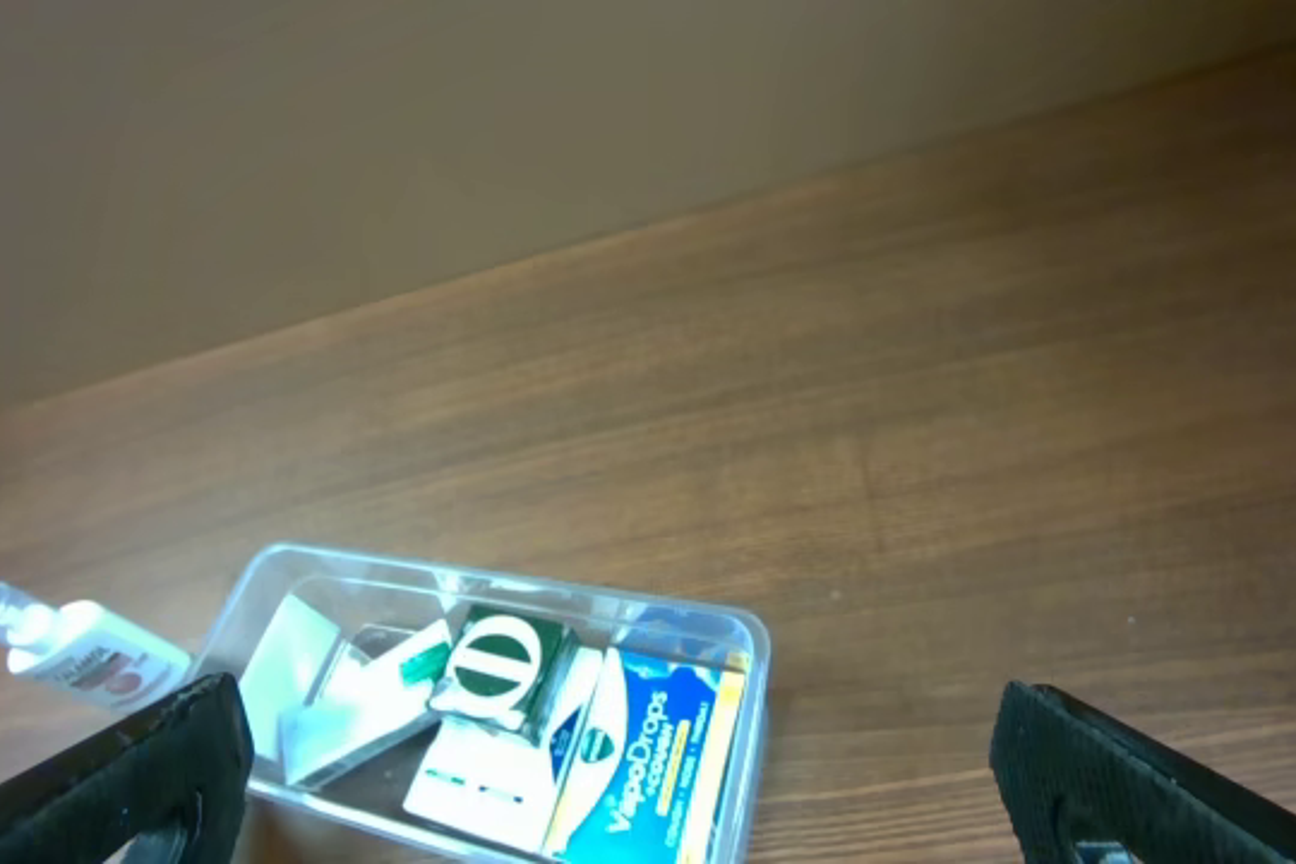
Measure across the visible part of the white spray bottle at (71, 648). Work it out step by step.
Real size ≈ 6.1 cm
Edges: (57, 688), (89, 600)
Size in pixels = √((89 - 57)² + (688 - 600)²) = 94 px
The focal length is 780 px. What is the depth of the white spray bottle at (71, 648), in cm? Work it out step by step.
Distance from the camera = focal length · real size / size in pixels = 780 · 6.1 / 94 = 50.6 cm
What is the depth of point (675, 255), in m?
0.693
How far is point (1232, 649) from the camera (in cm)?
39.2
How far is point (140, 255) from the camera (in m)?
0.708
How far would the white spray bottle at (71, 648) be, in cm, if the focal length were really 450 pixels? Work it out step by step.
Distance from the camera = focal length · real size / size in pixels = 450 · 6.1 / 94 = 29.2 cm
